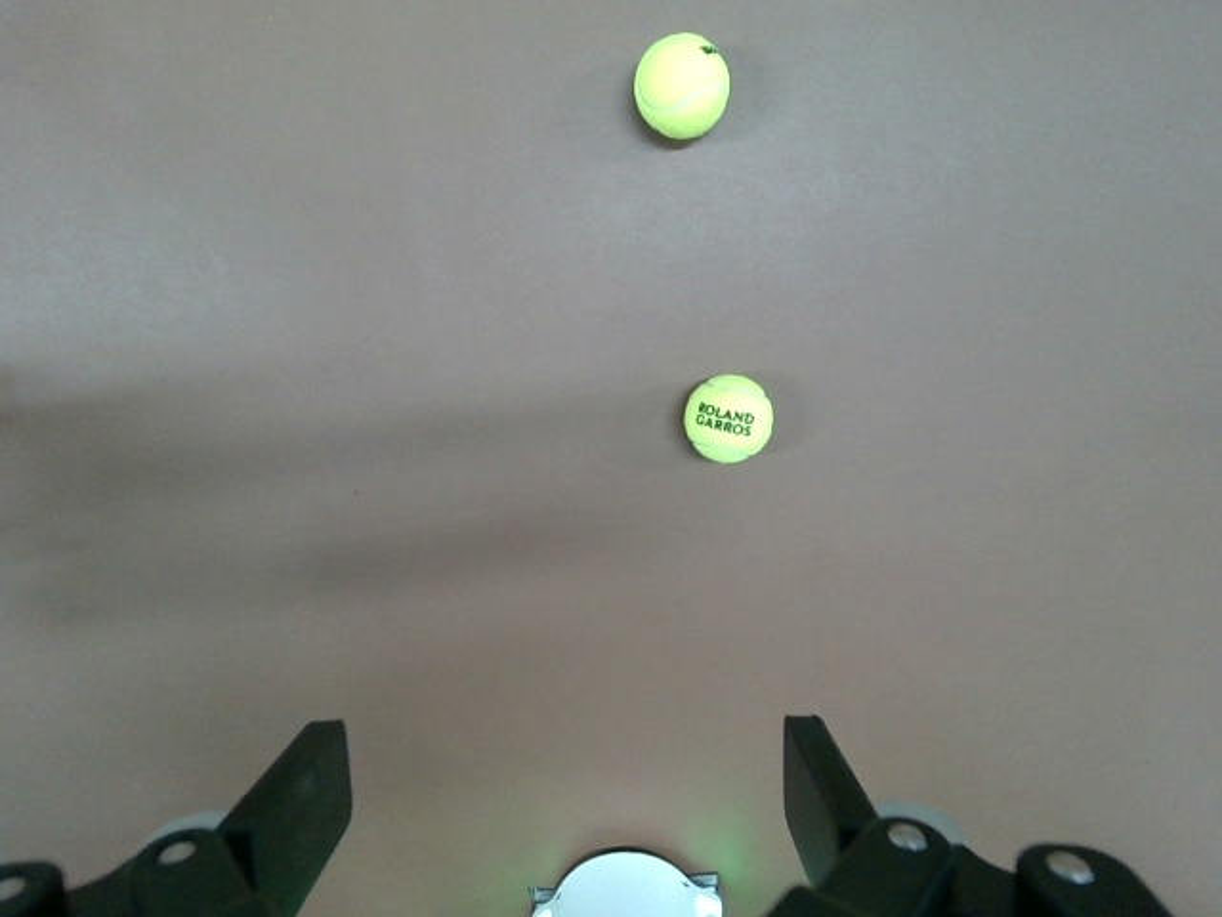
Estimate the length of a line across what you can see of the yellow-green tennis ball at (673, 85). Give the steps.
Real size: about 6.5 cm
Endpoints: (634, 85), (728, 85)
Apparent size = 728 - 634 = 94 px
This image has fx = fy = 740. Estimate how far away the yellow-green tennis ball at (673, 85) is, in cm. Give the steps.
Distance from the camera = focal length * real size / apparent size = 740 * 6.5 / 94 = 51.2 cm
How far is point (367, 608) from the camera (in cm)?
65.8
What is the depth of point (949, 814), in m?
0.703
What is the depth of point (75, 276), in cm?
59.1
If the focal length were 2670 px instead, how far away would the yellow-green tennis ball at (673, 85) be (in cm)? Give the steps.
Distance from the camera = focal length * real size / apparent size = 2670 * 6.5 / 94 = 184.6 cm
